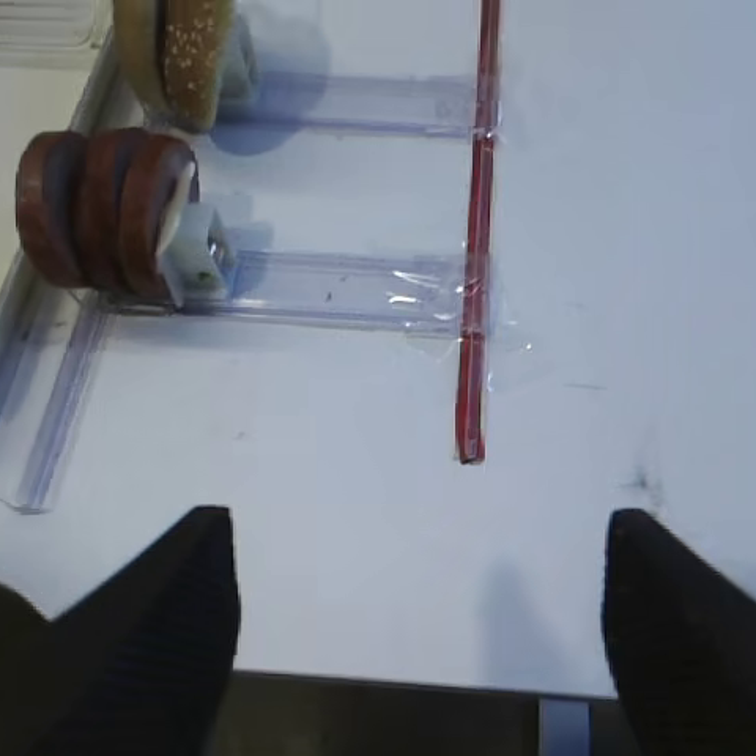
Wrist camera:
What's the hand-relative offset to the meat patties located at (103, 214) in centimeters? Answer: Left 11.9 centimeters, up 1.5 centimeters, forward 19.4 centimeters.
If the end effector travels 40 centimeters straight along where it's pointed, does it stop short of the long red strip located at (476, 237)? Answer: No.
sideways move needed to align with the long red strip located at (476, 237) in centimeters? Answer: Right 2.7 centimeters.
